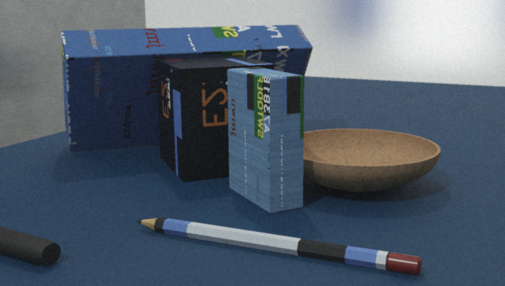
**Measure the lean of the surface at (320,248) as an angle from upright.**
Approximately 31°.

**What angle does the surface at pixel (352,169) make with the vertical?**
Approximately 6°.

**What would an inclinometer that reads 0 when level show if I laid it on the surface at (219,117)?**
Approximately 90°.

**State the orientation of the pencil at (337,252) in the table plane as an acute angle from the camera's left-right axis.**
Approximately 23°.

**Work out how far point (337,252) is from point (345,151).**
Approximately 14.8 cm.

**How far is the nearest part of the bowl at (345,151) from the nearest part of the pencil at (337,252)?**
Approximately 6.1 cm.

